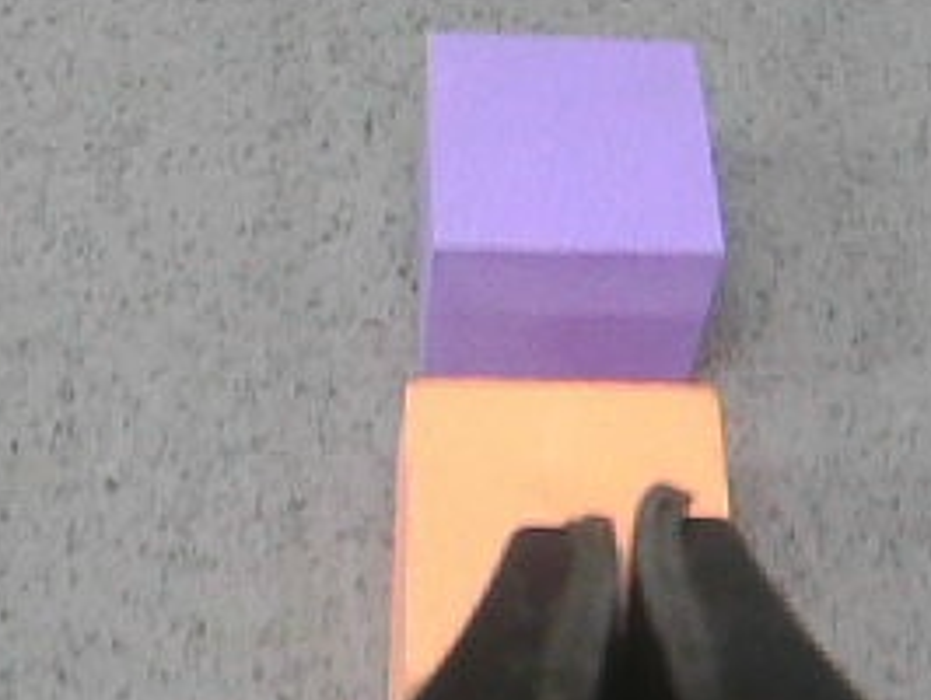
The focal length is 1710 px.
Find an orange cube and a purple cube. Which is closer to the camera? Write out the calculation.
Orange cube: at (502, 456), depth ≈ 31.5 cm
Purple cube: at (572, 229), depth ≈ 35.0 cm
Depths: 31.5 < 35.0
Closer to the camera: orange cube
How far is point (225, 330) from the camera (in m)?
0.395
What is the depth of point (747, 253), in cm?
42.9
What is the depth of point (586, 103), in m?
0.371
